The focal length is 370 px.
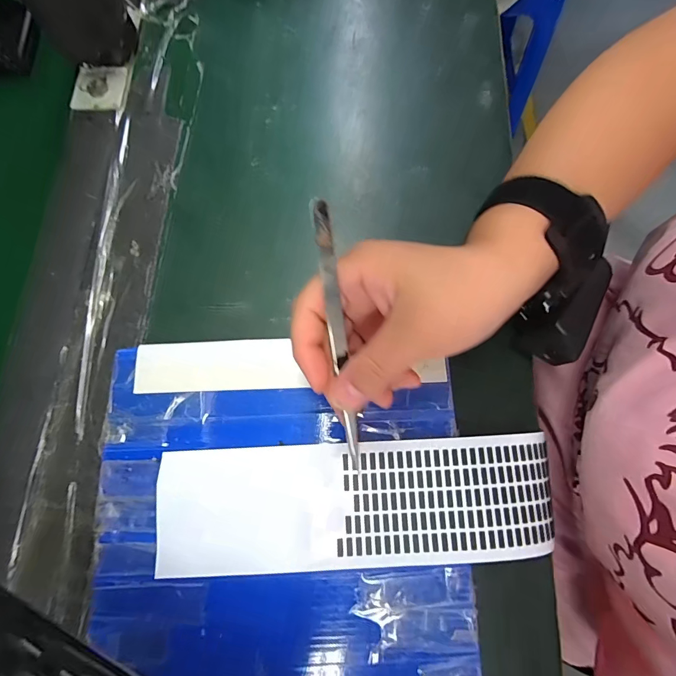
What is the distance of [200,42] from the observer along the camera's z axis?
0.31 metres

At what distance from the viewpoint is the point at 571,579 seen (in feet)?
0.94

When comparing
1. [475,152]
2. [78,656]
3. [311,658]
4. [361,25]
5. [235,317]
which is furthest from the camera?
[361,25]

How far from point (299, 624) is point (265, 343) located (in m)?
0.16

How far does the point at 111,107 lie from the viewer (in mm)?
292

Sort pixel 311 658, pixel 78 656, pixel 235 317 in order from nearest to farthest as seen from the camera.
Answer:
pixel 78 656 → pixel 311 658 → pixel 235 317

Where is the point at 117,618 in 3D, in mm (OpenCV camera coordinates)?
(-116, 148, 198)

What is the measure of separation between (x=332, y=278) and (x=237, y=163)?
0.17 meters

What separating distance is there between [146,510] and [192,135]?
0.26 meters

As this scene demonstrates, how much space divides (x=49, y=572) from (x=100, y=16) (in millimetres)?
368

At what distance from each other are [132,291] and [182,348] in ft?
0.19

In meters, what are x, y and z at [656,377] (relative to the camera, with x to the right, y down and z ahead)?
(0.162, 0.020, 0.191)

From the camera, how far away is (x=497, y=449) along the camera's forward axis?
0.709 feet

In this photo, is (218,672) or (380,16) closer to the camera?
(218,672)

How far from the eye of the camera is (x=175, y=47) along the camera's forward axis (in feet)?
1.01

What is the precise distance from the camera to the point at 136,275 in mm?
257

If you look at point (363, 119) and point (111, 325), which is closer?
point (111, 325)

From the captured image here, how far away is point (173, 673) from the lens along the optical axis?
0.633 ft

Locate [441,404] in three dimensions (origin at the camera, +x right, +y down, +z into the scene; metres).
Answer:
(0.062, 0.040, 0.225)

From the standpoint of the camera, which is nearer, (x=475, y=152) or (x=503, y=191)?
(x=503, y=191)

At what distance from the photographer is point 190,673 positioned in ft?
0.63

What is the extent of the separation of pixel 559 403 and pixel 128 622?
32.8 centimetres

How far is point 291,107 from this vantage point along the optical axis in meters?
0.29
